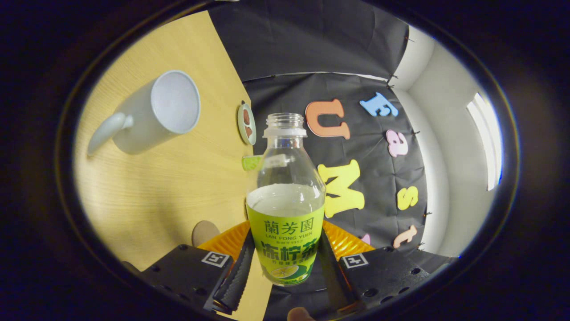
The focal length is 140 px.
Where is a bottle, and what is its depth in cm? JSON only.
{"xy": [286, 199], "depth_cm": 8.8}
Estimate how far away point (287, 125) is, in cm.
9.9
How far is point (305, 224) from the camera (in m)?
0.09
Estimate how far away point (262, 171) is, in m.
0.10
